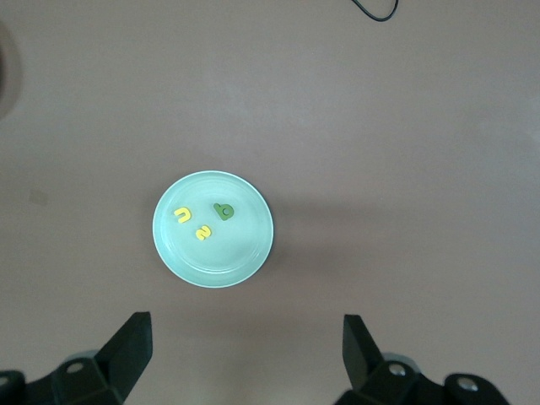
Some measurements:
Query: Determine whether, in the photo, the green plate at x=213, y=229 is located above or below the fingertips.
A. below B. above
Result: B.
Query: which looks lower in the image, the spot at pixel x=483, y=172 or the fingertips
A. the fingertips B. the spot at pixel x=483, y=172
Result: A.
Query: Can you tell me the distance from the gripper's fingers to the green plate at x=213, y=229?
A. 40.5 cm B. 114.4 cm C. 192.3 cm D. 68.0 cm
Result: A.
